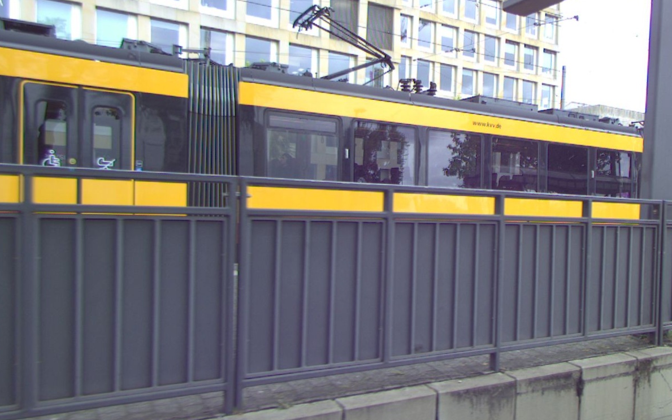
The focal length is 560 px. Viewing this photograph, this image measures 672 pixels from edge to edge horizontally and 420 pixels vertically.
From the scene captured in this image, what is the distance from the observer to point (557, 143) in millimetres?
13383

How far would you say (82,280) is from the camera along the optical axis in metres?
2.17

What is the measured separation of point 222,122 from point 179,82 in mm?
947

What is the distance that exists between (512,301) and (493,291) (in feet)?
0.41

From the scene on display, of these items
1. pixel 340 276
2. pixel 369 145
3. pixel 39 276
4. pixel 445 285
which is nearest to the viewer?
pixel 39 276

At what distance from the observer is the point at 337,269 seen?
2.59 meters

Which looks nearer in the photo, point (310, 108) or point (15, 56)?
point (15, 56)

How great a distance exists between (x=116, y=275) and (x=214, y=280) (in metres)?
0.35

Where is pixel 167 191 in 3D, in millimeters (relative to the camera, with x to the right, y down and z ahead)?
(-2775, -296, 9853)

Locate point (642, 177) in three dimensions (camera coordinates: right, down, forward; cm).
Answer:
(214, -22, 366)

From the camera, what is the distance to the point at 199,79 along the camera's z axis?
404 inches

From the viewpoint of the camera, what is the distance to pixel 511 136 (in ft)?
42.3

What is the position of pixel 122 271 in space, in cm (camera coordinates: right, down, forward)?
(-79, 23, 223)

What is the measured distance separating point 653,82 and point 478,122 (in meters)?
8.95

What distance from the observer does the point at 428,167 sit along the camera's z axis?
1234 centimetres

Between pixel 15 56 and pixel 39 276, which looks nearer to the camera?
pixel 39 276

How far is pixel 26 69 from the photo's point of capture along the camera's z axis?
9.07m

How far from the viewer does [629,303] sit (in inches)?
135

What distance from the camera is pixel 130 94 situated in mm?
9657

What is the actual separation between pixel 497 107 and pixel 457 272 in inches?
428

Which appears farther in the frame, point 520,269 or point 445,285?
point 520,269

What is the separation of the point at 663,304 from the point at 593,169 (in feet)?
38.0

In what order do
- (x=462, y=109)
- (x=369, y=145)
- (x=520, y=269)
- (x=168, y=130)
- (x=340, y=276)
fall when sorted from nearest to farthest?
(x=340, y=276), (x=520, y=269), (x=168, y=130), (x=462, y=109), (x=369, y=145)
